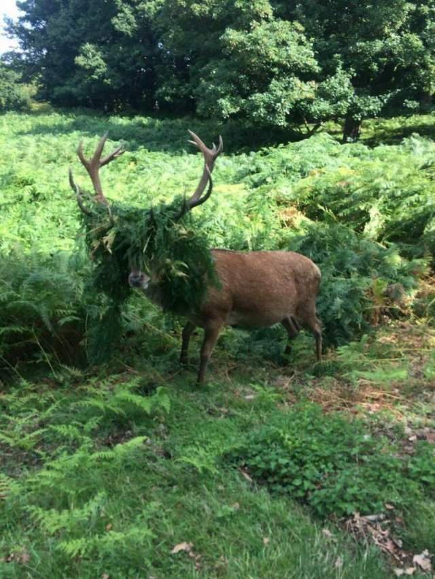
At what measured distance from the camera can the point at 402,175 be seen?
10891 mm

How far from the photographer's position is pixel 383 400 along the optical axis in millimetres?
5605

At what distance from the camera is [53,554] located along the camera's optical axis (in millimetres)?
3320

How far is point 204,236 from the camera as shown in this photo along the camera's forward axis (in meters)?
5.41

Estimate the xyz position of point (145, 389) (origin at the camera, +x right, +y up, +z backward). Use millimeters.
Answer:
(-774, -1078, -5750)

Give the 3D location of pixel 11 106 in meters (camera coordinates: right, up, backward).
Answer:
(-19.54, 17.32, -50.47)

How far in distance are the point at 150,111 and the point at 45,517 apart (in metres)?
42.6

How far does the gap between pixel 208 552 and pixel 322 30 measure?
2315cm

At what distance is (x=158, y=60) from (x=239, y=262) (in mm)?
38413

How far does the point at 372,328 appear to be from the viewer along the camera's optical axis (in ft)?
25.4

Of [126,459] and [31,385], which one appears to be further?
[31,385]

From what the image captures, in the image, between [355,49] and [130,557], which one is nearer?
[130,557]

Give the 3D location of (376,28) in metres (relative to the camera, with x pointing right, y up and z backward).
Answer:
(6.25, 10.31, -20.98)

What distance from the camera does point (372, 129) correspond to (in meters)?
25.7

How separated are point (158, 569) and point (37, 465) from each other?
1.63 metres

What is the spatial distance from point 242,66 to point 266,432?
1941 centimetres

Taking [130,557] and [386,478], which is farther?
[386,478]

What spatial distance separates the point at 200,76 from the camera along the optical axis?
84.6ft

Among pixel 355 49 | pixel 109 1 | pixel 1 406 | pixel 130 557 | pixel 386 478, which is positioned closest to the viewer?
pixel 130 557

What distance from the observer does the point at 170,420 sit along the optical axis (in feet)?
16.2

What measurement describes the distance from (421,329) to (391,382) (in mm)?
1903

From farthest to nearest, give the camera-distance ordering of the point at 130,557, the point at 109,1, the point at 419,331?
the point at 109,1 → the point at 419,331 → the point at 130,557

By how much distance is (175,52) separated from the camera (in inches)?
1106
